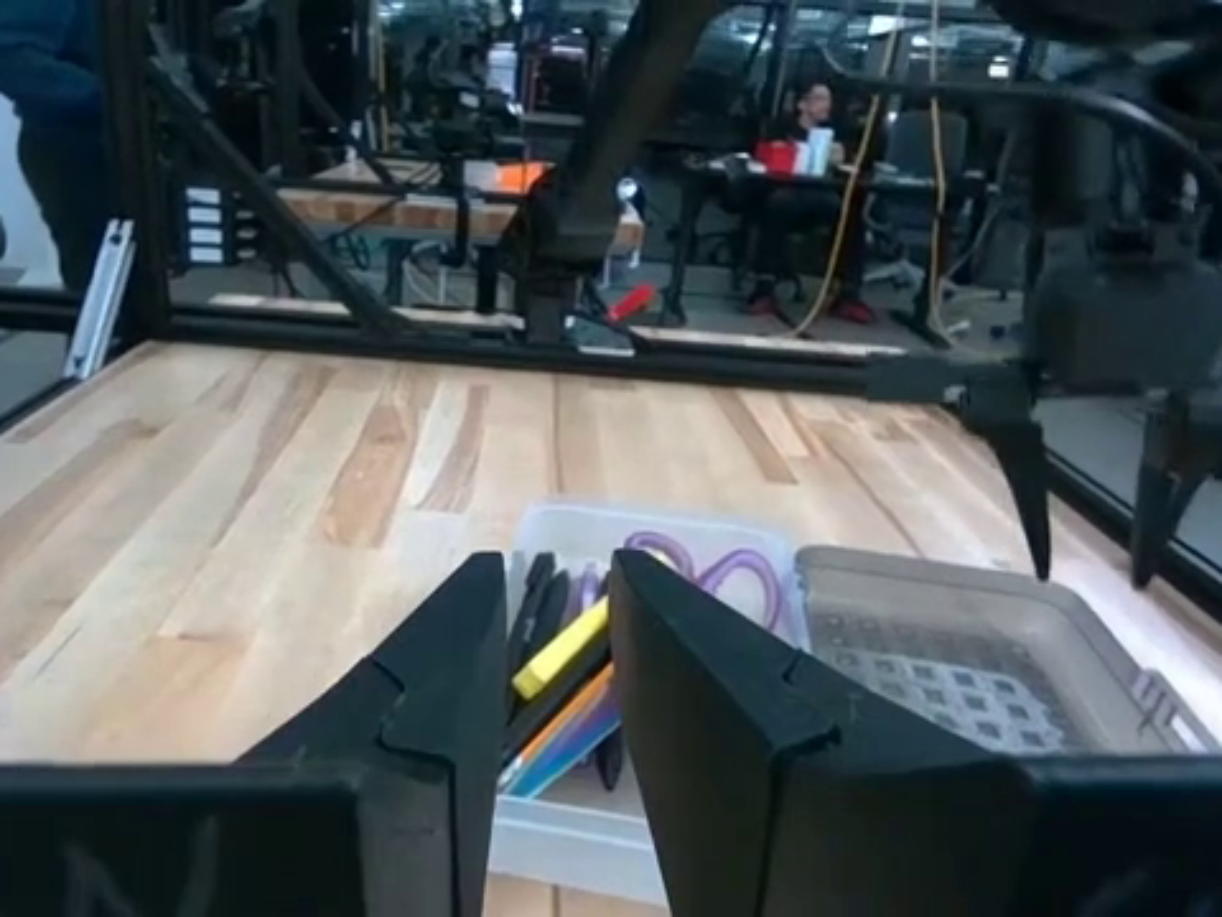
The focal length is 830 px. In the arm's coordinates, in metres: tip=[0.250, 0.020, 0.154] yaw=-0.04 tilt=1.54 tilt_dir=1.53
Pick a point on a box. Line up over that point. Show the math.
Box: at (683, 531)
Spot straight below the gripper: below the image
Gap right in the image ≈ 0.085 m
Gap up in the image ≈ 0.283 m
Image right, in the arm's axes = (cos(yaw), sin(yaw)) = (cos(-0.04), sin(-0.04)) = (0.999, -0.040)
Image up, in the arm's axes = (-sin(yaw), cos(yaw)) = (0.040, 0.999)
Move = gap right × image right + gap up × image up = 0.085 × (0.999, -0.040) + 0.283 × (0.040, 0.999) = (0.096, 0.279) m
New position = tip + move = (0.250, 0.020) + (0.096, 0.279) = (0.346, 0.299) m
Distance to move = √(0.096² + 0.279²) = 0.295 m
Lined up already (within 0.02 m)? 0.295 ≥ 0.02, so no
